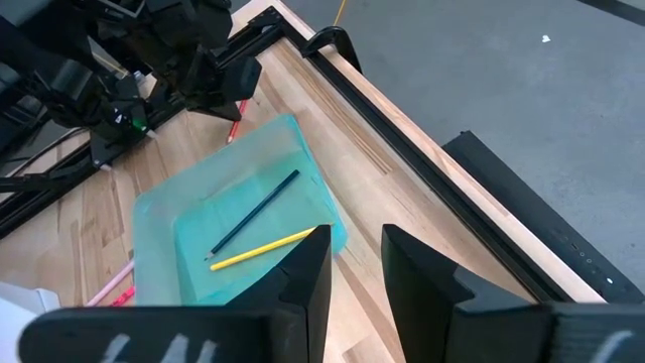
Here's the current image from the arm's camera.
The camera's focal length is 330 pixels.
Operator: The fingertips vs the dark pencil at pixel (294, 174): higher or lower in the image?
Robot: In the image, the fingertips appear lower than the dark pencil at pixel (294, 174).
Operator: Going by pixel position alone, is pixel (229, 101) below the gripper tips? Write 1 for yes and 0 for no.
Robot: 0.
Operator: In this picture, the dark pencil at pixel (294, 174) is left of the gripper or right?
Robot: Left!
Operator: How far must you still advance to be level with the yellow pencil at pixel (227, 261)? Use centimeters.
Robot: Estimated 27.1 cm.
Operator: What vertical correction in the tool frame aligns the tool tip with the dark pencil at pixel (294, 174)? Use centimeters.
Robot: It's 9.7 cm down in the gripper's frame.
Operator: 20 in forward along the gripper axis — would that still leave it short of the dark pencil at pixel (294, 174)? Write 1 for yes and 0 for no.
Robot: 0
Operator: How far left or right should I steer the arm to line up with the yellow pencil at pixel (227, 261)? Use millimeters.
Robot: It's 146 mm left.
